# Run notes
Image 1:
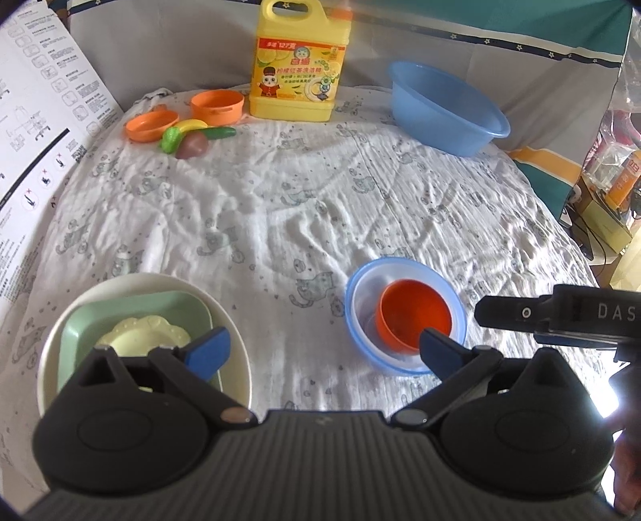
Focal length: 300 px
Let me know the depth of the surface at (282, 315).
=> around 245 millimetres
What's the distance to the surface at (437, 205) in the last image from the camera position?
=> around 397 millimetres
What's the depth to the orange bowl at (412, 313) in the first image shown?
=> around 241 millimetres
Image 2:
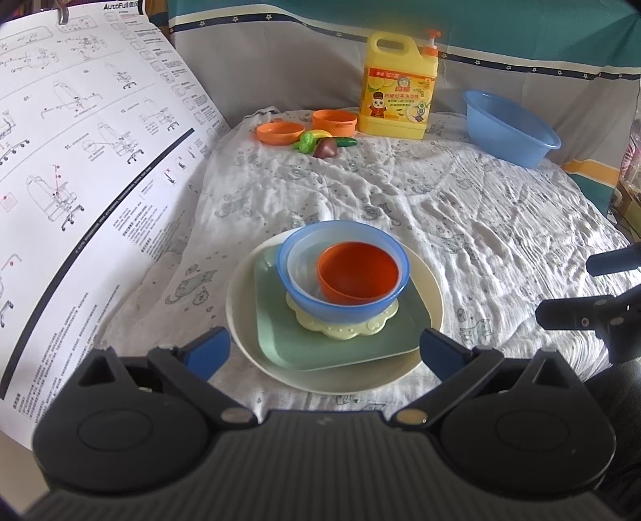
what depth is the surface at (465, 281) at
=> around 295 millimetres
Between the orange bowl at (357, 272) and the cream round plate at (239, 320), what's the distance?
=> around 105 millimetres
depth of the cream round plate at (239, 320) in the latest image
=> around 234 millimetres
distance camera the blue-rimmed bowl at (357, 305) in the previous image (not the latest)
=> around 220 millimetres
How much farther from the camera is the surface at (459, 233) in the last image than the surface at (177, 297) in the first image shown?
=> 134 millimetres
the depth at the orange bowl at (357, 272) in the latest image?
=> around 249 millimetres
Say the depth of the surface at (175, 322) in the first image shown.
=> around 213 millimetres
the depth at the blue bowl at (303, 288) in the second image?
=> around 219 millimetres
